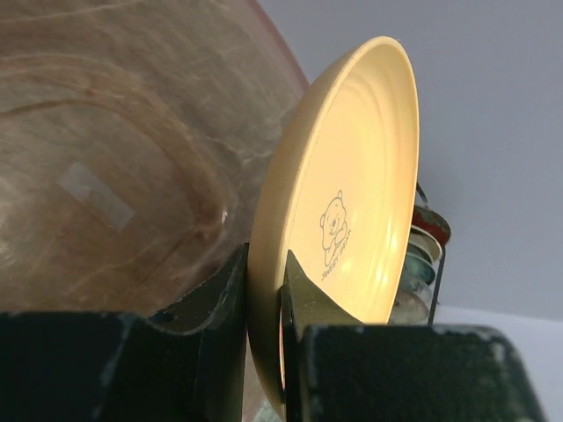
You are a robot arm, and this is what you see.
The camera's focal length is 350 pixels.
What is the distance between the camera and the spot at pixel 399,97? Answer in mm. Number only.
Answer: 205
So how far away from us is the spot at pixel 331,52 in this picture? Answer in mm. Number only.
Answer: 468
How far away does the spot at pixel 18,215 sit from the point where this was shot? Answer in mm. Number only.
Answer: 281
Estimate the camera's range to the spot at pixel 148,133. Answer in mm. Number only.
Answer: 367
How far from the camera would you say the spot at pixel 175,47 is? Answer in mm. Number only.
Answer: 395
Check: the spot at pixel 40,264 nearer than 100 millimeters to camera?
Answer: no
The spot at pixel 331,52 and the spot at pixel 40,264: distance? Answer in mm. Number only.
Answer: 420
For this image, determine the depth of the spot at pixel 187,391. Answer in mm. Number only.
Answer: 59
